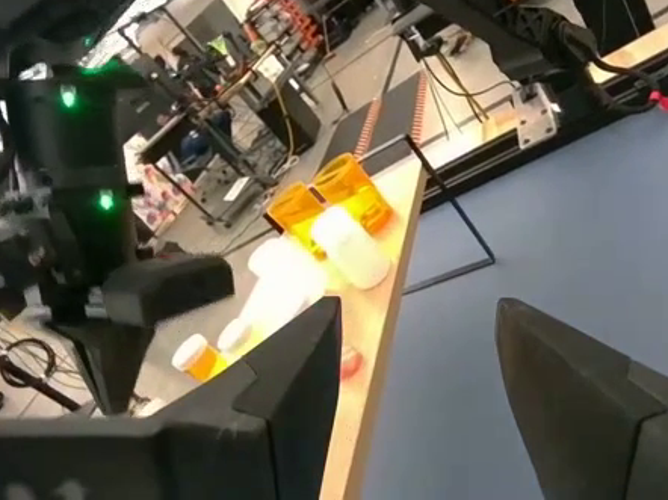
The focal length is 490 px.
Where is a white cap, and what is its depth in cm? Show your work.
Pixel: (192, 348)
Endpoints: (176, 367), (201, 337)
Size in pixels = sqrt((201 - 176)^2 + (367 - 337)^2) = 39 px
Real size ≈ 2.5 cm
Depth = focal length * real size / size in pixels = 490 * 2.5 / 39 = 31.4 cm
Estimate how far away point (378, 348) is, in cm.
31.7
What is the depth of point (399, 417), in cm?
46.5
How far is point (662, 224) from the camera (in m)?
0.434
